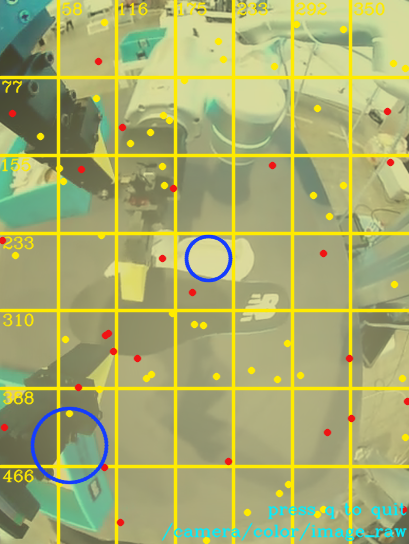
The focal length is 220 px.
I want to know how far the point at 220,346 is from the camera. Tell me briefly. 42.9 centimetres or so.
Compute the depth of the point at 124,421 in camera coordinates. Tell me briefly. Maybe 37.5 centimetres.
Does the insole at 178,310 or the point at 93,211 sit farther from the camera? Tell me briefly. the point at 93,211
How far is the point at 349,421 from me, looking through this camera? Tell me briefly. I'd estimate 37.5 centimetres.
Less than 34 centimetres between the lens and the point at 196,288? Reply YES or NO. YES
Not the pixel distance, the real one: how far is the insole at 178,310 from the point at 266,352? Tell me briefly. Estimated: 29.1 centimetres.
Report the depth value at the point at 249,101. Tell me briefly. Somewhere near 22.7 centimetres.
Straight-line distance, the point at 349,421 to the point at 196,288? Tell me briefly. roughly 54.2 centimetres
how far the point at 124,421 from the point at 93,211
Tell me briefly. My estimate is 50.4 centimetres.
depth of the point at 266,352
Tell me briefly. Around 42.7 centimetres.
